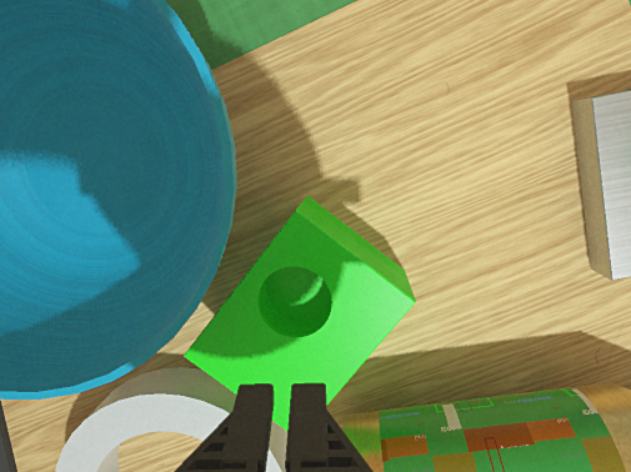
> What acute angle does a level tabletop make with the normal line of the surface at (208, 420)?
Approx. 90°
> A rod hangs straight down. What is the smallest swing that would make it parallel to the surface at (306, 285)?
Approx. 90°
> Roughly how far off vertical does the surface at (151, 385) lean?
Approx. 0°
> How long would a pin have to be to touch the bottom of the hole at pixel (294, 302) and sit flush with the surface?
Approx. 1.7 centimetres
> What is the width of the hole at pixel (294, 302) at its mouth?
Approx. 2.9 centimetres
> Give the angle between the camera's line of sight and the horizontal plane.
Approx. 77°
